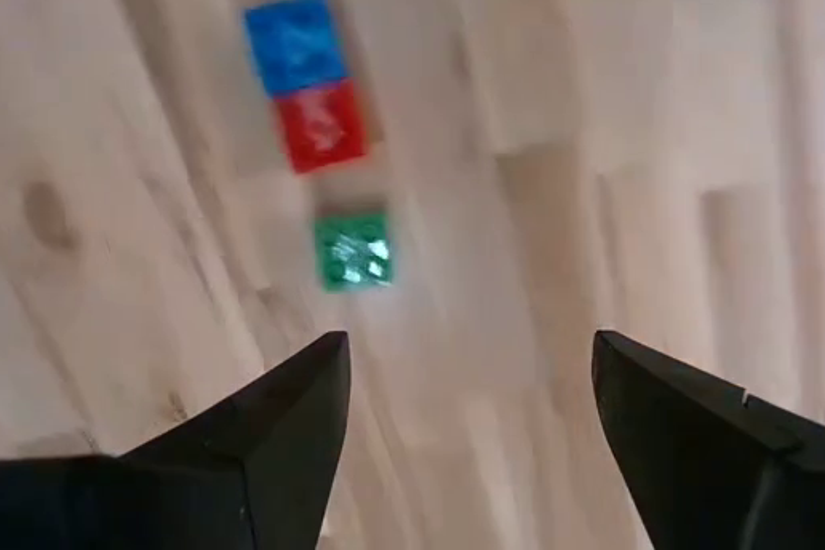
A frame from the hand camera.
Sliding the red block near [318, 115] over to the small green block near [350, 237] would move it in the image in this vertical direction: down.
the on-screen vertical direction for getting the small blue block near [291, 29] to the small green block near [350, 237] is down
